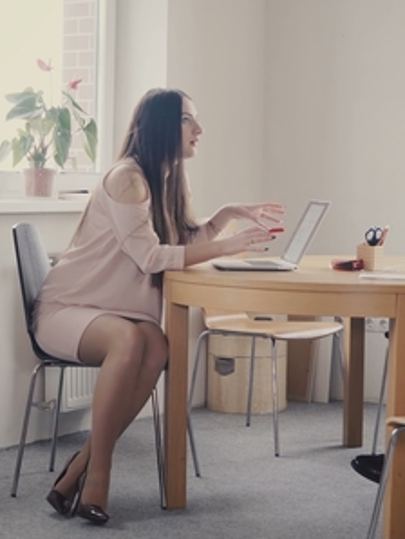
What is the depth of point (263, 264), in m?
3.613
